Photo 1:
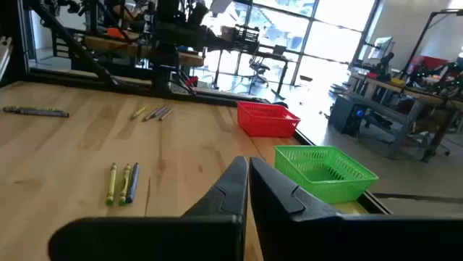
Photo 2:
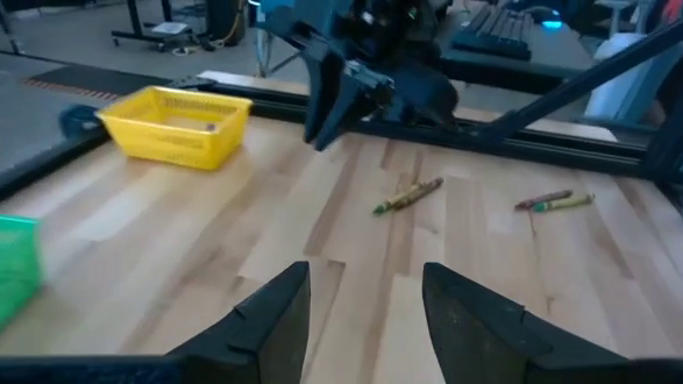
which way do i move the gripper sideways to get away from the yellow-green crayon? left
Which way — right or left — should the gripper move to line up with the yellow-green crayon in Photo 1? left
